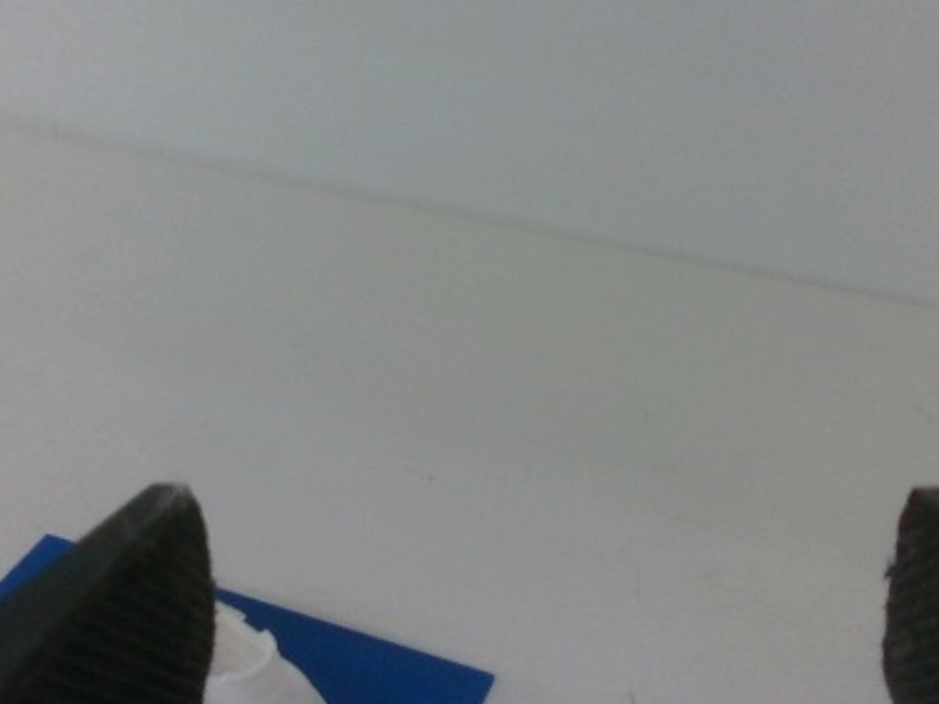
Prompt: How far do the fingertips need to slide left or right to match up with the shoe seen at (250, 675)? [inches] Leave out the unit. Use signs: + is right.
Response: -3.3

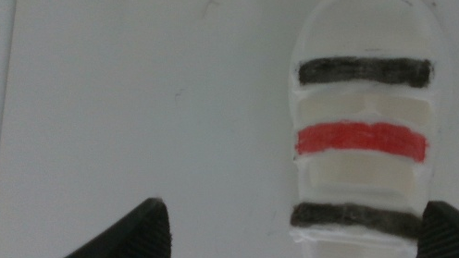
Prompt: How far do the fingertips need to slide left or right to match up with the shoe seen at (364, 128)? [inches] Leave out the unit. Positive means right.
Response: 0.8

